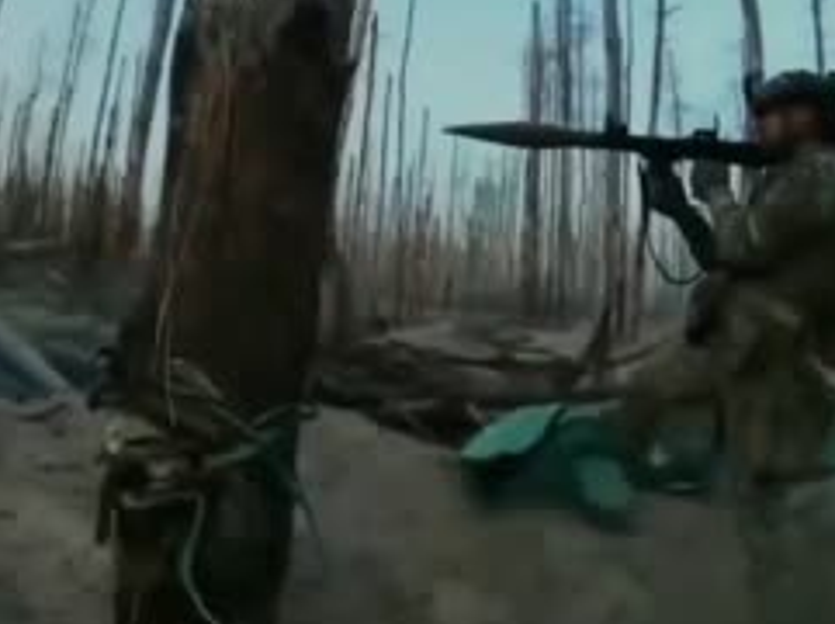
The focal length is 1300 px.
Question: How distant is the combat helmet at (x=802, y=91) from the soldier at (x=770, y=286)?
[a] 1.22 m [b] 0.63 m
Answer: [b]

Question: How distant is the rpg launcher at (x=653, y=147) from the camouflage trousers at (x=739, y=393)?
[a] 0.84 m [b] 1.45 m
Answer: [a]

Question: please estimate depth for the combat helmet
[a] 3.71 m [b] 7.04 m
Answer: [a]

